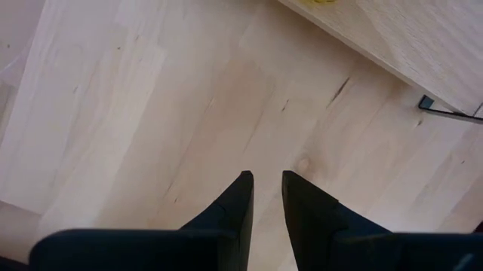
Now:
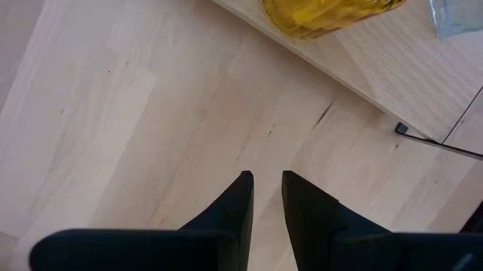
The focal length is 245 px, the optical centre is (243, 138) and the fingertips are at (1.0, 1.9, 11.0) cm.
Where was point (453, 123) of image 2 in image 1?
out of view
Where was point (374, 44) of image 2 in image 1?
[398, 7]
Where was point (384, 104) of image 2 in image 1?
[408, 74]
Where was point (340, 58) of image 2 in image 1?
[360, 24]
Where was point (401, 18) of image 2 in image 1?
out of view
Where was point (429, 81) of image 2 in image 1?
[459, 47]
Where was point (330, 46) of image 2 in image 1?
[349, 11]
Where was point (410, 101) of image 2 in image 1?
[438, 70]
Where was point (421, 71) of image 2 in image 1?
[451, 35]
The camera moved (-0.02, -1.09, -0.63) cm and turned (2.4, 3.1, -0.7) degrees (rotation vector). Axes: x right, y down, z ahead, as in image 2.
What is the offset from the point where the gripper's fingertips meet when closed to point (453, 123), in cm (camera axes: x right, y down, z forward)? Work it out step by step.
Same point in image 1: out of view, so can't triangulate
Depth ≈ 20.0 cm
Right of the camera ≈ 17.4 cm
Down from the camera ≈ -1.2 cm
From the fingertips = (right, down, depth) - fingertips = (17.4, -1.2, 20.0) - (1.0, 1.9, 11.0) = (16.4, -3.1, 9.0) cm
Is that point where the fingertips would close? no
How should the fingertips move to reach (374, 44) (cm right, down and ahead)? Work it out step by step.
Same point in image 1: (398, 7)
Lens distortion: small
Without the rotation = (398, 7) rotated by (-2.4, -3.1, 0.7) degrees = (379, 25)
Shift in y = 25 - 44 = -19 px
Pixels from centre = 25 - 138 = -113 px
Depth = (focal length × move down - pixels from centre × move ahead) / shift = (245 × (-1.09) - (-113) × (-0.63)) / (-19) = (-267.05 - 71.19) / (-19) = -338.24 / (-19) = 17.8 cm
Right of the camera = (x - centre x) × depth / focal length = (374 - 243) × 17.8 / 245 = 9.5 cm
Down from the camera = (y - centre y) × depth / focal length = (44 - 138) × 17.8 / 245 = -6.8 cm
From the fingertips = (right, down, depth) - fingertips = (9.5, -6.8, 17.8) - (1.0, 1.9, 11.0) = (8.5, -8.7, 6.8) cm
Is that point where the fingertips would close? no
